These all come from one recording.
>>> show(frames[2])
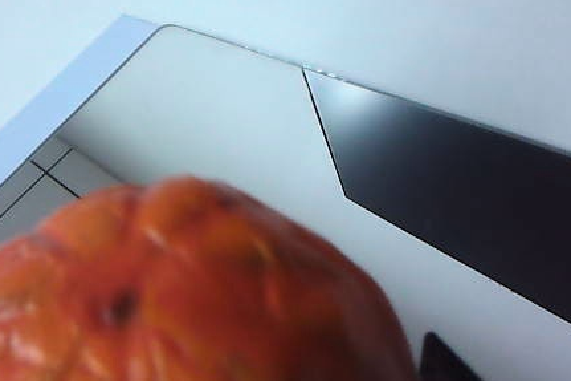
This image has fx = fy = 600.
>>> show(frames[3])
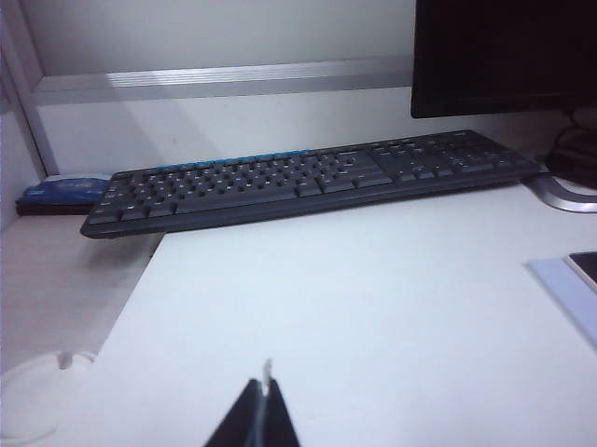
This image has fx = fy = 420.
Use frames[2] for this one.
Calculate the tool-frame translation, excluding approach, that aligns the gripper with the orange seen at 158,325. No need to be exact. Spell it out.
zero inches left and one inch up

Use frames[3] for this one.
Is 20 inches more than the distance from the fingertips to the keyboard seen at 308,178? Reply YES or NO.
YES

